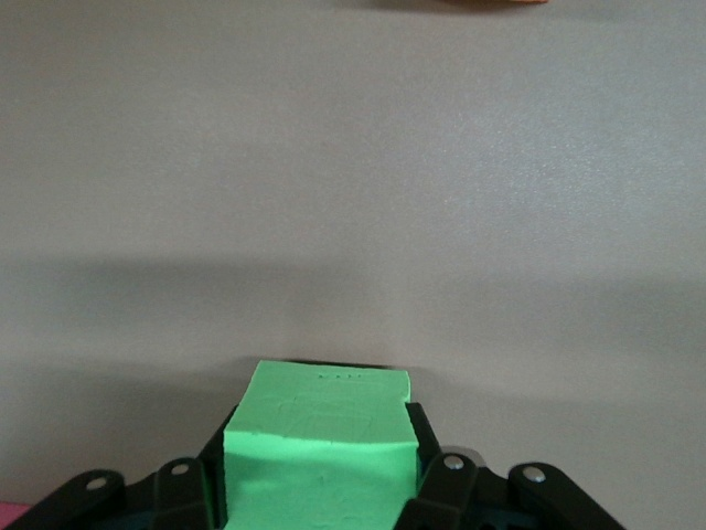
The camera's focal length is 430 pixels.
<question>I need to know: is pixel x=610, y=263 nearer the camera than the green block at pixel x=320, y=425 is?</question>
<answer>No.</answer>
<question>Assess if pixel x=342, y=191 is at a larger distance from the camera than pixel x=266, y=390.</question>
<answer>Yes.</answer>
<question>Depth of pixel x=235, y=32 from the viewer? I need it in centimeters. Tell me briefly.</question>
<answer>Its depth is about 17.8 cm.</answer>
